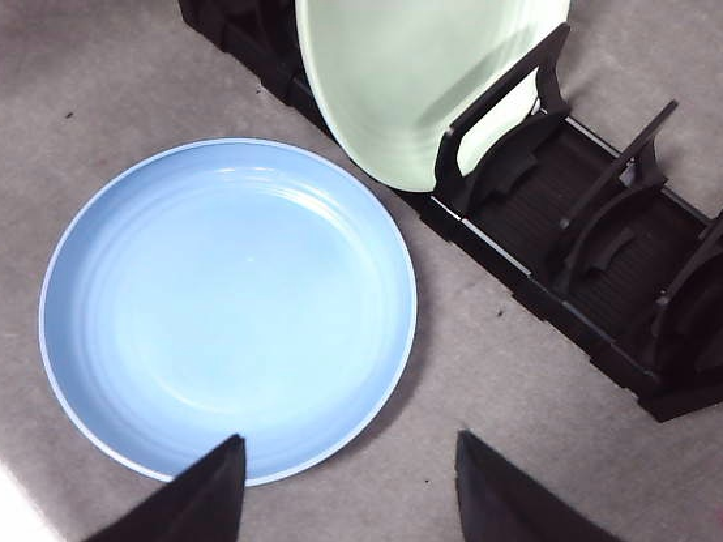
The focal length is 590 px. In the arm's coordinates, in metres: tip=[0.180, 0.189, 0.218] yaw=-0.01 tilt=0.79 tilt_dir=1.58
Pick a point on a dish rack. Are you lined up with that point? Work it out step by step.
Dish rack: pixel (581, 280)
Spot straight below the gripper: (353, 526)
Offset right in the image ≈ 0.131 m
Offset up in the image ≈ 0.134 m
Image right, in the arm's axes = (cos(yaw), sin(yaw)) = (cos(-0.01), sin(-0.01)) = (1.000, -0.010)
Image up, in the arm's axes = (-sin(yaw), cos(yaw)) = (0.010, 1.000)
Move = offset right × image right + offset up × image up = 0.131 × (1.000, -0.010) + 0.134 × (0.010, 1.000) = (0.132, 0.133) m
New position = tip + move = (0.180, 0.189) + (0.132, 0.133) = (0.312, 0.322) m
Distance to move = √(0.132² + 0.133²) = 0.187 m
Lined up (within 0.02 m)? 0.187 ≥ 0.02, so no
